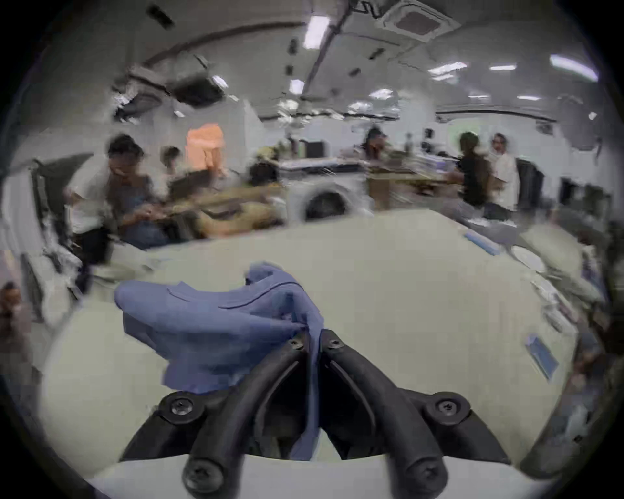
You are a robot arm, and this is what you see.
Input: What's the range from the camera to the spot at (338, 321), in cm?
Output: 38.2 centimetres
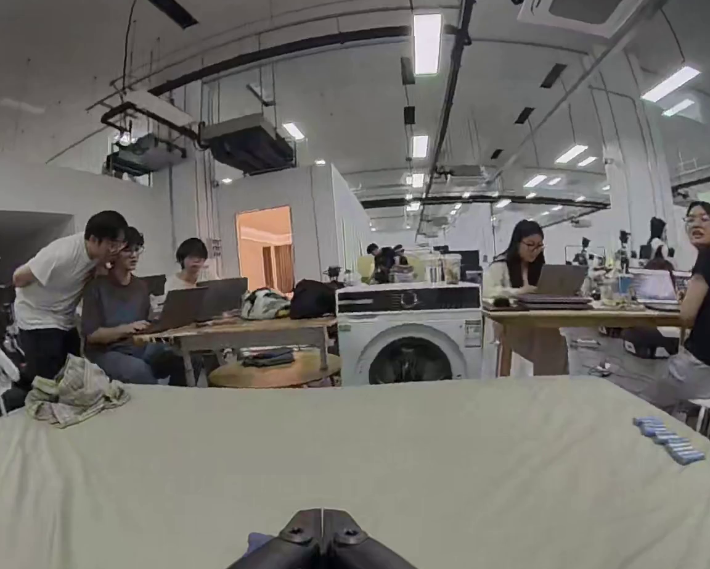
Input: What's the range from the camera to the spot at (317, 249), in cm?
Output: 639.9 centimetres
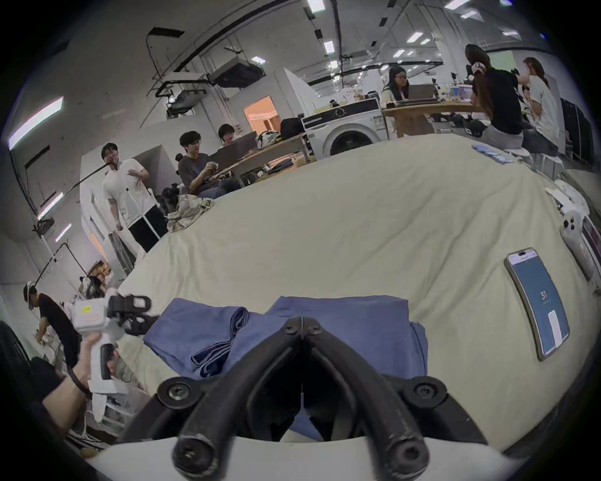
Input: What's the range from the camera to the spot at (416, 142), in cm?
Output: 63.1 centimetres
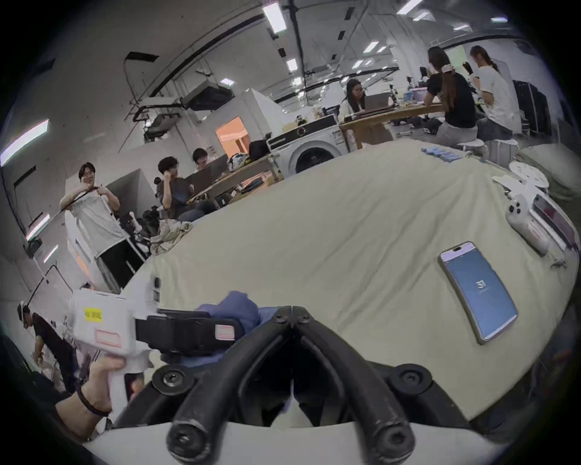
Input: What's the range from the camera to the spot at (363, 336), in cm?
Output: 17.3 centimetres
